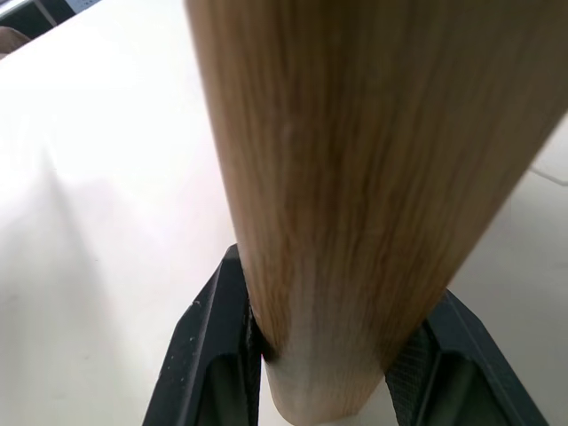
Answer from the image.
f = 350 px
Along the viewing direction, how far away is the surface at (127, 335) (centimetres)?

About 14.4cm.

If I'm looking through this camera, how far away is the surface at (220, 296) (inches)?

2.6in, roughly.

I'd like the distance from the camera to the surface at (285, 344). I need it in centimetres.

It's about 6.1cm away.

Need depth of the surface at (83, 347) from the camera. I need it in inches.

Its depth is about 5.8in.

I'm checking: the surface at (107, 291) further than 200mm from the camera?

No.

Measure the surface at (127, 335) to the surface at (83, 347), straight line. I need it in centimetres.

Straight line: 2.1cm.

